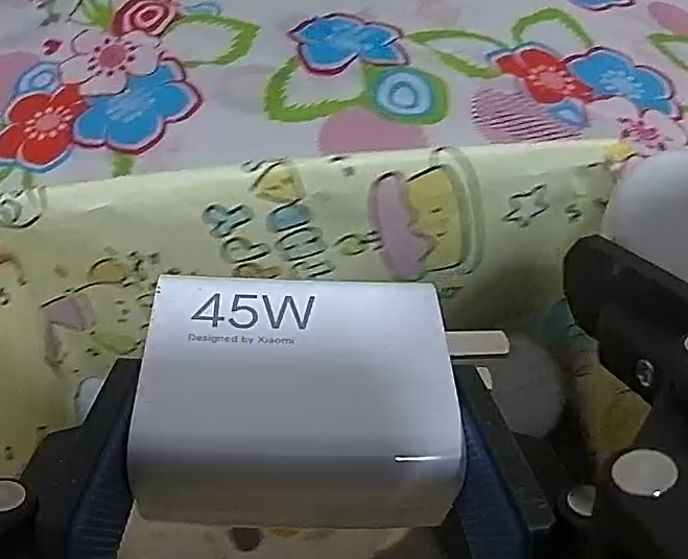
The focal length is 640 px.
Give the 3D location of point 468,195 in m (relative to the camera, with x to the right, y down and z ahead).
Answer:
(0.034, -0.023, 0.173)

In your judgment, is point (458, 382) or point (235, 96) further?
point (235, 96)

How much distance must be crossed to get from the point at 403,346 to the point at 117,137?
0.822ft

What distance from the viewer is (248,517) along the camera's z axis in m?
0.104

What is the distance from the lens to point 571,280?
11.8cm

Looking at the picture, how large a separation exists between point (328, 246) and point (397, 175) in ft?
0.093

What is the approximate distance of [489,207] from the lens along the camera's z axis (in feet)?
0.582

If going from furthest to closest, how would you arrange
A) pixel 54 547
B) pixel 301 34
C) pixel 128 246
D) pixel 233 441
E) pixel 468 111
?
1. pixel 301 34
2. pixel 468 111
3. pixel 128 246
4. pixel 233 441
5. pixel 54 547

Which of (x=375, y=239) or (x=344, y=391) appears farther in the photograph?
(x=375, y=239)

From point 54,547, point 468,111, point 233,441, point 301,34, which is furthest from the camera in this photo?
point 301,34

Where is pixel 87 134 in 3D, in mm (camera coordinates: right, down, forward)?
(-135, -75, 313)

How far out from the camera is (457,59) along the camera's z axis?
352 millimetres

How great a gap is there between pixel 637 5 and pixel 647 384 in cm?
44.3

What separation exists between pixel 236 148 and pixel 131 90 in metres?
0.084

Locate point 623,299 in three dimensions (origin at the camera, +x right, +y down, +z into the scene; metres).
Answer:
(0.048, 0.004, 0.102)

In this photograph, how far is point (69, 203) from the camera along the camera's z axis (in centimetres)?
15.3

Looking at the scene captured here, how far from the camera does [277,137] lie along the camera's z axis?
12.29 inches

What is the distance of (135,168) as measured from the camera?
298mm

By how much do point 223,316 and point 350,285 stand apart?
0.025 meters

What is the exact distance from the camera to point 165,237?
0.537ft

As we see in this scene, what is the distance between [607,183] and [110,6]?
0.359 m

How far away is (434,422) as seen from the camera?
0.104 metres
